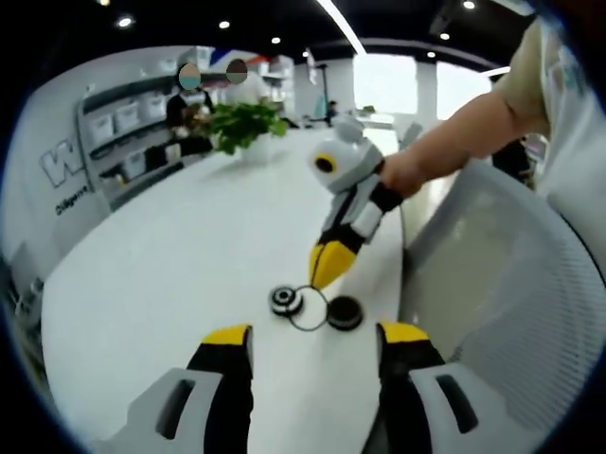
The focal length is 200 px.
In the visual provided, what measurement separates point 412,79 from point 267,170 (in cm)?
502.5

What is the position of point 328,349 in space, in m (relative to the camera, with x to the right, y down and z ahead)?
(0.020, 0.131, 0.196)

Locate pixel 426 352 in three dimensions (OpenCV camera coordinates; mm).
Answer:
(51, 53, 66)

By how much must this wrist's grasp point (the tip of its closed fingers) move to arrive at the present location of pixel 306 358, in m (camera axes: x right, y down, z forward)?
(-0.007, 0.080, 0.073)

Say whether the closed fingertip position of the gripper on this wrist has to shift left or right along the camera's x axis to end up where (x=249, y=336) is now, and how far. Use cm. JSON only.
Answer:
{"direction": "left", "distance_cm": 3.6}

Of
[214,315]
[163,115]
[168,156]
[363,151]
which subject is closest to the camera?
[363,151]

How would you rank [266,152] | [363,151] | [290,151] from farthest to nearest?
[290,151] → [266,152] → [363,151]

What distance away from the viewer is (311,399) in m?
0.149

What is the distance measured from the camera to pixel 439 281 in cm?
23.3

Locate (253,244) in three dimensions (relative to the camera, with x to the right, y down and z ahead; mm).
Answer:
(-105, 23, 364)

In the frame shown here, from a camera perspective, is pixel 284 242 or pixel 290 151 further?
pixel 290 151

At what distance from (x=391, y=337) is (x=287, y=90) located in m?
4.597

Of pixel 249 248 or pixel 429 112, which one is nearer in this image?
pixel 249 248

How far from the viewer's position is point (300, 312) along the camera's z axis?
241mm

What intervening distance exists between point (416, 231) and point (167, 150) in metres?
2.558

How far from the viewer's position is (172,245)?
1.246 ft

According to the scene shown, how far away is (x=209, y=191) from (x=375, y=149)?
58.7cm

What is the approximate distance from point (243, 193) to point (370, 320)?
493 millimetres

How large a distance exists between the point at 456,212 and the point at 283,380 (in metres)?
0.304

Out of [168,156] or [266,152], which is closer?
[266,152]

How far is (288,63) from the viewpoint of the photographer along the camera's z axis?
332.0cm

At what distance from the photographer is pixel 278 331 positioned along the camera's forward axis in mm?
219

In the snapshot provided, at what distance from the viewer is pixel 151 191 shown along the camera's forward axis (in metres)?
0.778

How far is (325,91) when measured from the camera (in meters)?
1.762

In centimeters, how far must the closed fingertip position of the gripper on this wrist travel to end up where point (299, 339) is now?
11.6

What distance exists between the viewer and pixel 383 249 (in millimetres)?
323

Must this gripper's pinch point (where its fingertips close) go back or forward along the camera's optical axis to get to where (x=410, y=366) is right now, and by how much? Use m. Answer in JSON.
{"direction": "back", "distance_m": 0.055}
